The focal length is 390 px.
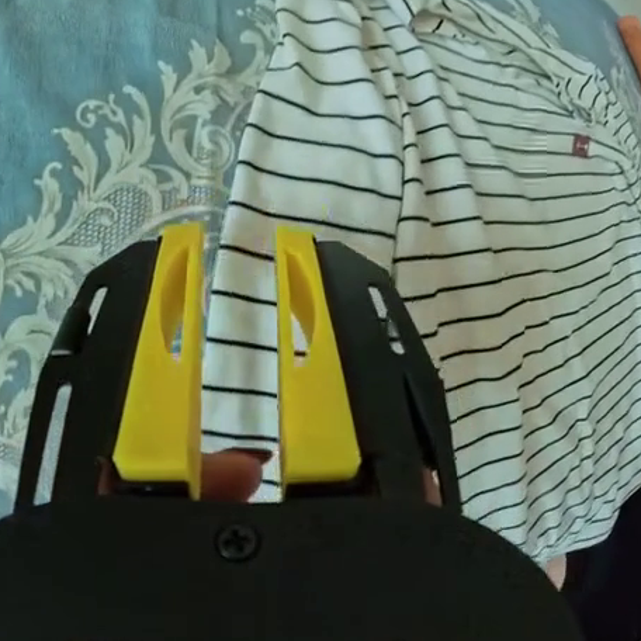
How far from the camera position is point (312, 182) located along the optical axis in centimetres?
24.1

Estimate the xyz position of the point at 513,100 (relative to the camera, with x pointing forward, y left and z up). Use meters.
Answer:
(0.374, -0.230, 0.230)

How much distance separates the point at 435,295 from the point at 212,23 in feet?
0.86

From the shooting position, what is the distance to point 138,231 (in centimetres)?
20.3

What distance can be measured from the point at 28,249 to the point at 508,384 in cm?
38.2

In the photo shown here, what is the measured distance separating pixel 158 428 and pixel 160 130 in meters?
0.21

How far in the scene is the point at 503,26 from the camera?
385 millimetres

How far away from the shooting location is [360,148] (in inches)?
9.91

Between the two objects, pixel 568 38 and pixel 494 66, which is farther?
pixel 568 38

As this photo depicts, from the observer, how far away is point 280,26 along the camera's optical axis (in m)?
0.23

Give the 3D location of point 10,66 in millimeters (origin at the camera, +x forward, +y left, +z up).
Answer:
(156, 189, 153)

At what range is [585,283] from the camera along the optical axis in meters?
0.42

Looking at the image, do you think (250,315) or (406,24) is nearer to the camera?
(250,315)

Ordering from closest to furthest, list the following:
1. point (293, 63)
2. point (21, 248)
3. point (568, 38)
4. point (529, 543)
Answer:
point (21, 248)
point (293, 63)
point (529, 543)
point (568, 38)

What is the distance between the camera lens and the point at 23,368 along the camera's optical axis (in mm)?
174

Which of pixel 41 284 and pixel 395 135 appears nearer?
pixel 41 284

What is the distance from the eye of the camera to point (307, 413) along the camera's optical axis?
76mm

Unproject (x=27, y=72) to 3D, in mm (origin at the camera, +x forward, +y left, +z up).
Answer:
(163, 178, 149)

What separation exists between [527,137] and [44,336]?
48.2 centimetres

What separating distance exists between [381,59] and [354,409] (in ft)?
1.00

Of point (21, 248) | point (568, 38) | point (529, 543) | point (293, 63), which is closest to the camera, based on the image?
point (21, 248)

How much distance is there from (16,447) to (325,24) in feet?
1.16

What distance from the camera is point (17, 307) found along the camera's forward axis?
0.563 ft
